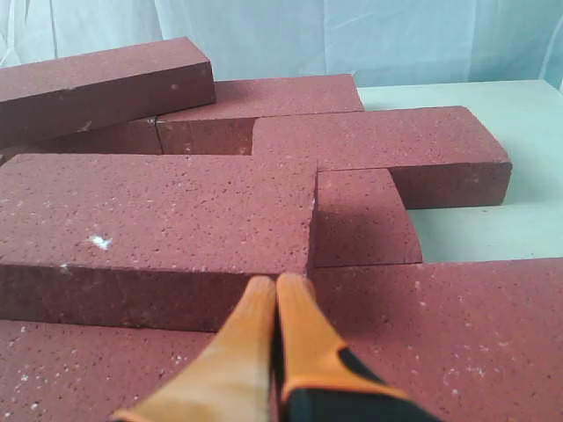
1. After a 2.5in push forward along its pointing axis, is the end effector still shy of the chipped brick at 159,215?
yes
